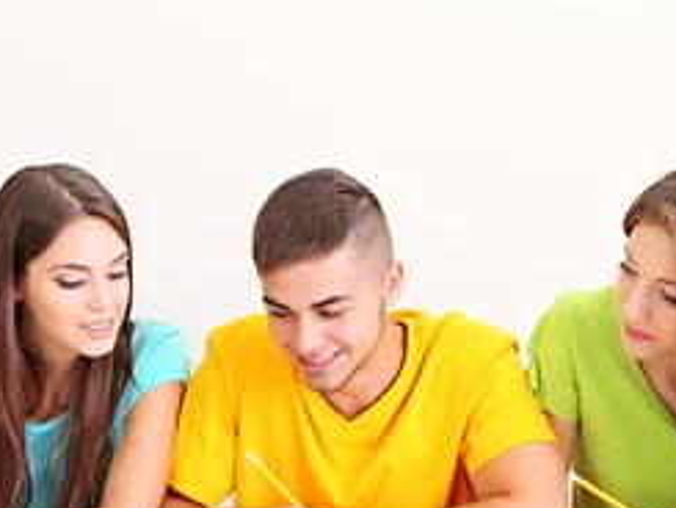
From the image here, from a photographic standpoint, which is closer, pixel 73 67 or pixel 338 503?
pixel 338 503

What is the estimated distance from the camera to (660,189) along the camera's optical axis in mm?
2263

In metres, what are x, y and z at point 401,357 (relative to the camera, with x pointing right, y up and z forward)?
(0.09, -0.14, 2.38)

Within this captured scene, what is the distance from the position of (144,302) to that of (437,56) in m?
0.76

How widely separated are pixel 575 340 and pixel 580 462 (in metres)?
0.18

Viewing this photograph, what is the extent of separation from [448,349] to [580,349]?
0.59 ft

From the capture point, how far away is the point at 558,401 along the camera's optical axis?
2.37 m

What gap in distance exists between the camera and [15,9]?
3.39 m

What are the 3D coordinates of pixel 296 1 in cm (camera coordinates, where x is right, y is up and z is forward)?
(-8, 50, 346)

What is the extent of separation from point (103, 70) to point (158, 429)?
4.09 feet

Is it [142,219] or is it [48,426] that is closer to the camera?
[48,426]

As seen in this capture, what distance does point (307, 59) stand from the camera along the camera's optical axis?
11.3 feet

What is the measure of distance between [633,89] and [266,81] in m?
0.73

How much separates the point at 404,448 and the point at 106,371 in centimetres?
42

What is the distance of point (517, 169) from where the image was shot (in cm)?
349

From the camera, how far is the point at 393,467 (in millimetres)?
2323

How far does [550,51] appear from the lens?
3508mm

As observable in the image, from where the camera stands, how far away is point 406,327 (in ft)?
7.94

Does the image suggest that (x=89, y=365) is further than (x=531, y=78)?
No

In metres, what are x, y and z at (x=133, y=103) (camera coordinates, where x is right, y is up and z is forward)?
(-0.40, 0.30, 3.40)

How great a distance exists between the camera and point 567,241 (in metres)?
3.50
